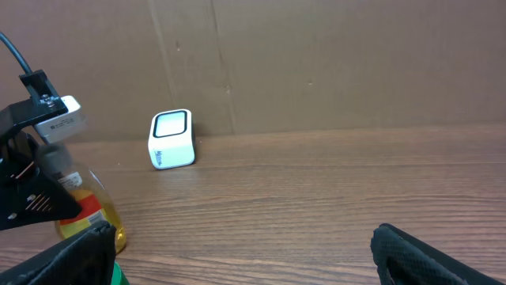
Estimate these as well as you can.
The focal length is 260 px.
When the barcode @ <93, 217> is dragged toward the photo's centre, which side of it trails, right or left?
left
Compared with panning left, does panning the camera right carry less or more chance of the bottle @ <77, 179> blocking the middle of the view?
less
